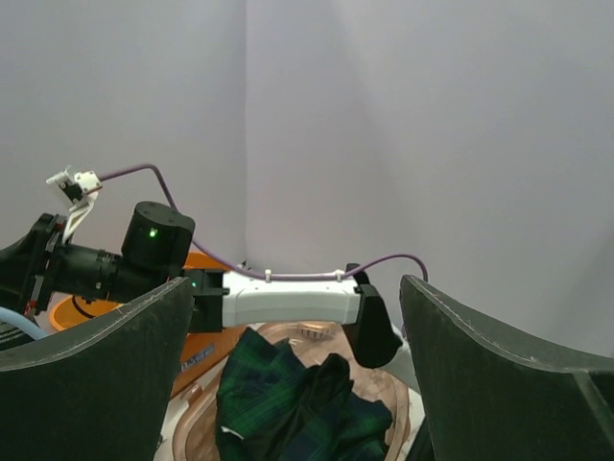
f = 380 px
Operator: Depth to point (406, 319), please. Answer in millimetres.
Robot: roughly 139 mm
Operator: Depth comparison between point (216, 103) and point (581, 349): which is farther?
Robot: point (216, 103)
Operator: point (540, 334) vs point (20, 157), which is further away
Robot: point (540, 334)
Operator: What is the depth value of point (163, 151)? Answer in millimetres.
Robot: roughly 921 mm
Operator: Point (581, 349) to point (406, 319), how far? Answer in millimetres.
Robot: roughly 887 mm
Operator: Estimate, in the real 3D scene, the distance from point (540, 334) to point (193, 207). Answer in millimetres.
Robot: roughly 926 mm
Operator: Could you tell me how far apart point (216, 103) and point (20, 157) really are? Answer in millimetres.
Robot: roughly 488 mm
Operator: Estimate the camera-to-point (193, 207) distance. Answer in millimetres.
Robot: roughly 1057 mm
